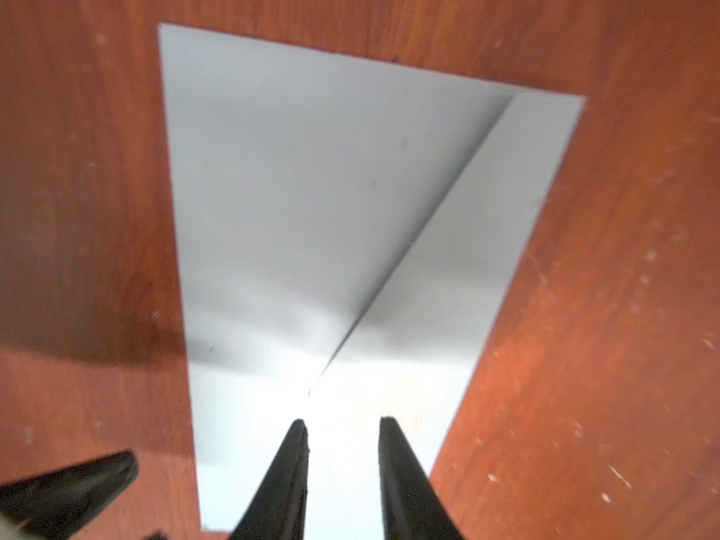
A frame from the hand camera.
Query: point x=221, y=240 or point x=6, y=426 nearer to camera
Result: Should be point x=221, y=240.
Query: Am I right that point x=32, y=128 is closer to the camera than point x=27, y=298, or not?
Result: Yes
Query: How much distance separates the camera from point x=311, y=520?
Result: Estimated at 16.6 cm.
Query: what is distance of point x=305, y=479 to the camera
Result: That's 8.7 cm.
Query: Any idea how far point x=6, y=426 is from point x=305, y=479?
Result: Estimated: 16.6 cm.
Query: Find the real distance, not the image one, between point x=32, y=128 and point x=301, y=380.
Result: It comes to 11.8 cm.
